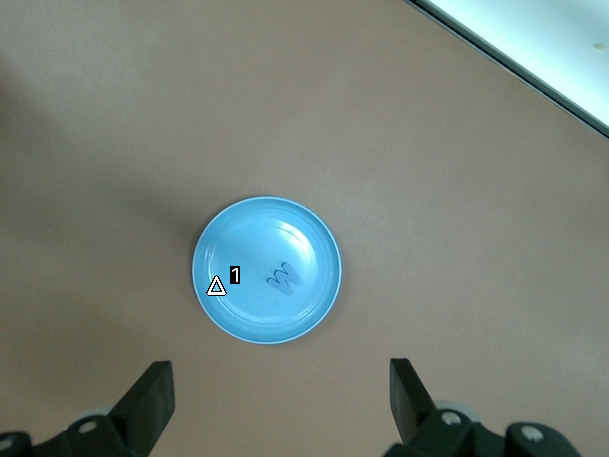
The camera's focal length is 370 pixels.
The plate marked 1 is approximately 198mm in width.
